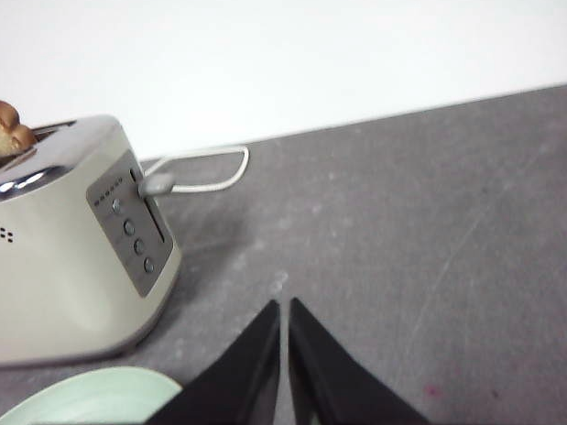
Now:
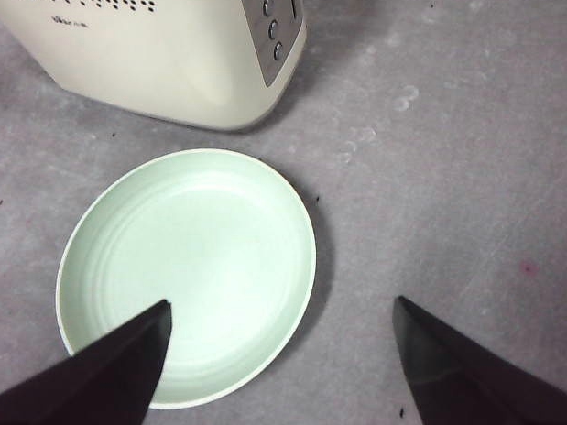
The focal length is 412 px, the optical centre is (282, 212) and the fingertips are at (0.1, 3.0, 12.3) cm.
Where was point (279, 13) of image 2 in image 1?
[143, 233]
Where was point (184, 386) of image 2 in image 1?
out of view
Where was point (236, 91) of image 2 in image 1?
[111, 309]
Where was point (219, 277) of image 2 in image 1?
out of view
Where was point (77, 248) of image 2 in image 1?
out of view
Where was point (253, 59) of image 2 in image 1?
[120, 271]
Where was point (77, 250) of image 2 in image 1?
out of view
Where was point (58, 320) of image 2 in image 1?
out of view
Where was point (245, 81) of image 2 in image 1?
[117, 297]
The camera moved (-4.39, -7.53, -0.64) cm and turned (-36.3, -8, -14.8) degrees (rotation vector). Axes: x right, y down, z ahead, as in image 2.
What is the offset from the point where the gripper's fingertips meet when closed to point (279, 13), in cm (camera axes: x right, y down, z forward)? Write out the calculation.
Same point in image 1: (143, 233)
Lens distortion: small
Corrected for the turn = (143, 233) rotated by (36.3, 8, 14.8) degrees = (220, -91)
Parallax in y = -91 − 13 = -104 px
Pixels from centre = -91 − 212 = -303 px
Depth = (focal length × move down − pixels from centre × move ahead) ÷ parallax = (412 × (-7.53) − (-303) × (-0.64)) ÷ (-104) = (-3102.36 − 193.92) ÷ (-104) = -3296.28 ÷ (-104) = 31.7 cm
Right of the camera = (x − centre x) × depth ÷ focal length = (279 − 282) × 31.7 ÷ 412 = -0.2 cm
Down from the camera = (y − centre y) × depth ÷ focal length = (13 − 212) × 31.7 ÷ 412 = -15.3 cm
Offset = (right, down, depth) − fingertips = (-0.2, -15.3, 31.7) − (0.1, 3.0, 12.3) = (-0.3, -18.3, 19.4) cm
Between the fingers? no
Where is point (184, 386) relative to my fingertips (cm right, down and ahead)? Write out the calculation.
Same point in image 1: out of view, so can't triangulate
Depth by eye ≈ 28.3 cm
Right of the camera = (x − centre x) × depth ÷ focal length = (184 − 282) × 28.3 ÷ 412 = -6.7 cm
Down from the camera = (y − centre y) × depth ÷ focal length = (386 − 212) × 28.3 ÷ 412 = 12.0 cm
Offset = (right, down, depth) − fingertips = (-6.7, 12.0, 28.3) − (0.1, 3.0, 12.3) = (-6.8, 9.0, 16.0) cm
Between the fingers? no
